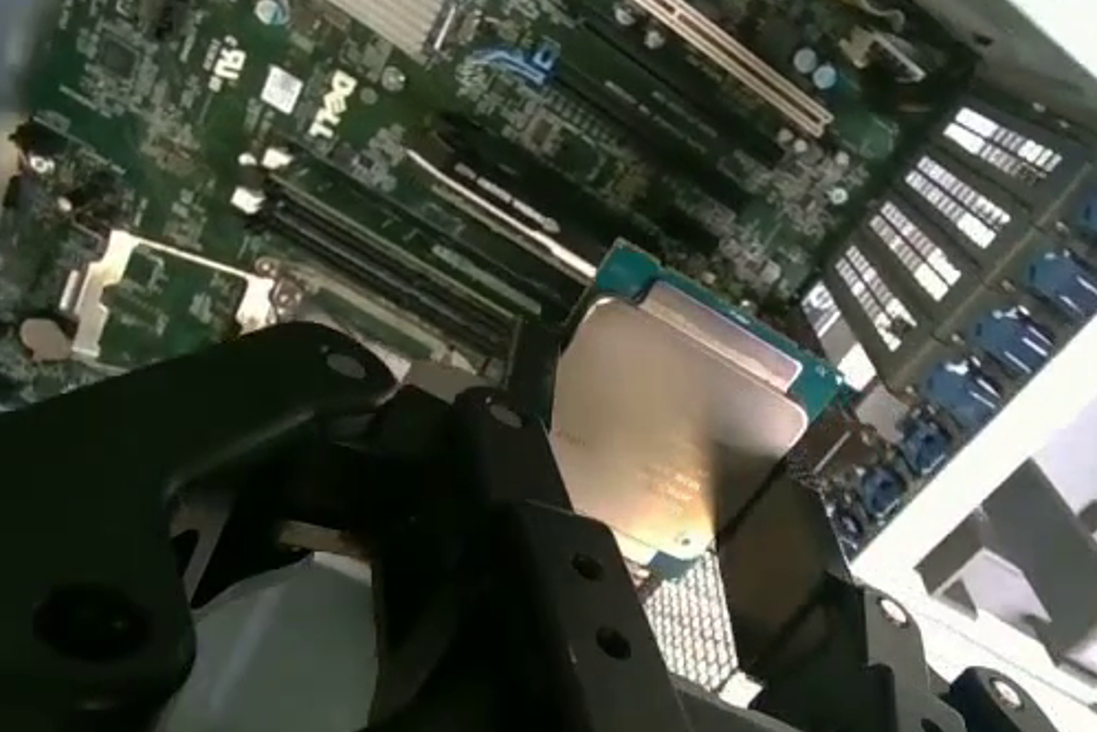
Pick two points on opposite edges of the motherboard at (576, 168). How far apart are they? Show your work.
Real size ≈ 33.8 cm
Edges: (20, 168), (893, 168)
Size in pixels = 893 − 20 = 873 px
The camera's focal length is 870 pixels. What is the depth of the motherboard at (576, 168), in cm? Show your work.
Distance from the camera = focal length × real size ÷ size in pixels = 870 × 33.8 ÷ 873 = 33.7 cm
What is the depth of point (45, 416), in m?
0.08
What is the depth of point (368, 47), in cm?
31.4
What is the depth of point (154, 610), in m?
0.07
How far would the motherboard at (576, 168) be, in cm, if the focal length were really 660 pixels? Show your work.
Distance from the camera = focal length × real size ÷ size in pixels = 660 × 33.8 ÷ 873 = 25.6 cm
